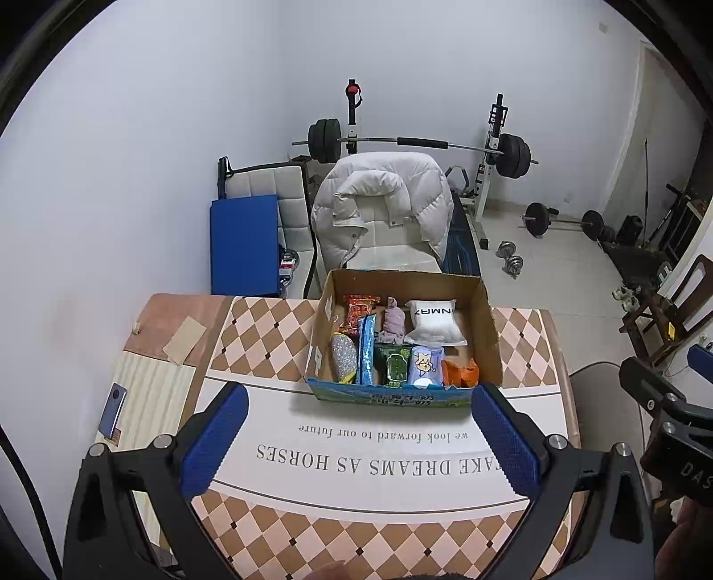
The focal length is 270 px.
<question>Which of the spot at pixel column 141, row 250 and the spot at pixel column 270, row 458 is at the greater distance from the camera? Return JSON.</question>
<answer>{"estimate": "spot at pixel column 141, row 250"}</answer>
<question>What depth would a depth sensor at the camera report for the spot at pixel column 140, row 432 (cm)? Return JSON.</question>
<answer>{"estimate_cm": 40.8}</answer>
<question>From the camera's point of view, which is nearer: the spot at pixel column 317, row 434 or the spot at pixel column 464, row 305? Return JSON.</question>
<answer>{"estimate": "spot at pixel column 317, row 434"}</answer>
